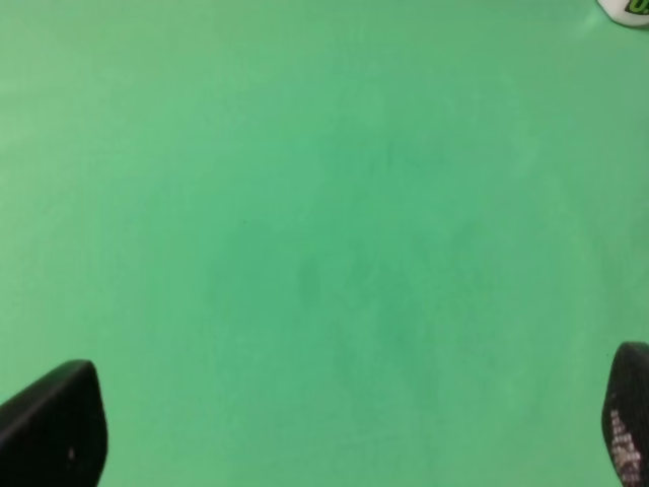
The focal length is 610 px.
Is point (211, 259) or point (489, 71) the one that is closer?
point (211, 259)

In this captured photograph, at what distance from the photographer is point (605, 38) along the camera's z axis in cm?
51.5

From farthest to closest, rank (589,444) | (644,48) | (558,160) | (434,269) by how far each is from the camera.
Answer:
1. (644,48)
2. (558,160)
3. (434,269)
4. (589,444)

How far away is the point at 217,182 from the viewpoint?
404mm

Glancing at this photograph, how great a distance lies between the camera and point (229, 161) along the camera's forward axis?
16.28 inches

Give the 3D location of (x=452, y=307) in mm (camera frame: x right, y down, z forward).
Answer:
(79, 42, 379)

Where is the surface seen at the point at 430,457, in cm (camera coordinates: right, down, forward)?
(5.8, 11.7, 33.4)

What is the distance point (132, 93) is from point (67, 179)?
0.080 m

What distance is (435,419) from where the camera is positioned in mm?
344

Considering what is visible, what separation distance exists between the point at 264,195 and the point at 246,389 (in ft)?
0.420

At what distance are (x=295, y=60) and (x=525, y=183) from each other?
0.625 ft

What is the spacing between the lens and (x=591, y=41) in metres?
0.511

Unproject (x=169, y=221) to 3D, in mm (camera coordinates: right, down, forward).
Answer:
(-96, -11, 386)

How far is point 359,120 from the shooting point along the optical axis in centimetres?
44.4

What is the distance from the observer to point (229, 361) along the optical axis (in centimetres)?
34.7

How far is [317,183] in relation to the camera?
1.355 feet

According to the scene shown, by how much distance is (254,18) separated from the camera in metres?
0.481

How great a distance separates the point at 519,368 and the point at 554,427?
0.036m

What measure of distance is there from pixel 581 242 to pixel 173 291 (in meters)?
0.265

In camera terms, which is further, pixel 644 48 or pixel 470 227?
pixel 644 48

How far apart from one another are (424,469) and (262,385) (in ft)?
0.321

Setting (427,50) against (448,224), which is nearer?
(448,224)

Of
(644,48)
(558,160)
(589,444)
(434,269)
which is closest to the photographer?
(589,444)
